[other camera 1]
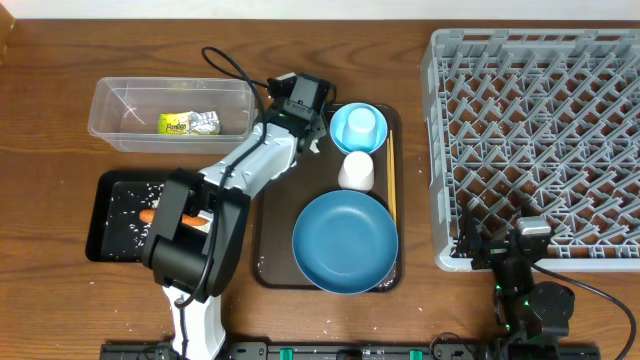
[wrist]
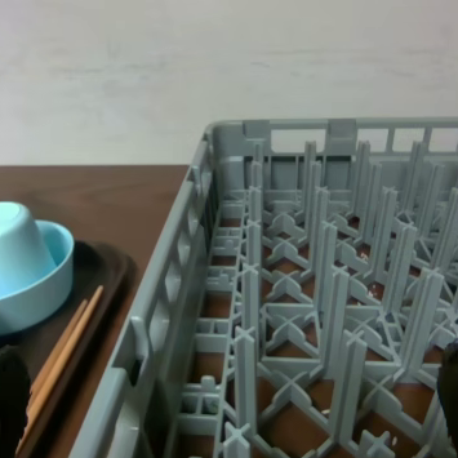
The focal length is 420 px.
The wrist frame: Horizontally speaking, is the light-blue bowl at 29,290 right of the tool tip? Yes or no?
No
